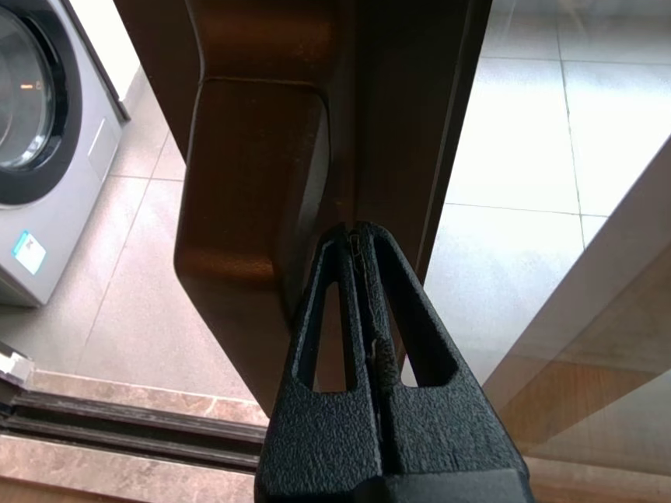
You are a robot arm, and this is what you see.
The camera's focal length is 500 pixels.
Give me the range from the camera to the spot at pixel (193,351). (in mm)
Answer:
1224 millimeters from the camera.
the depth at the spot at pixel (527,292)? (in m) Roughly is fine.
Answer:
That's 1.20 meters.
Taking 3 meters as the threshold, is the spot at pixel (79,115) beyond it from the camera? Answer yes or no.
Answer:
no
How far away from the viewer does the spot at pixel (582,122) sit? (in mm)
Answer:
1380 millimeters or so.
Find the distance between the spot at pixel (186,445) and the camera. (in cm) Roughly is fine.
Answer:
Depth: 109 centimeters.
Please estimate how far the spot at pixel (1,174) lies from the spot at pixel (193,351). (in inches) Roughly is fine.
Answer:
Roughly 23 inches in a straight line.
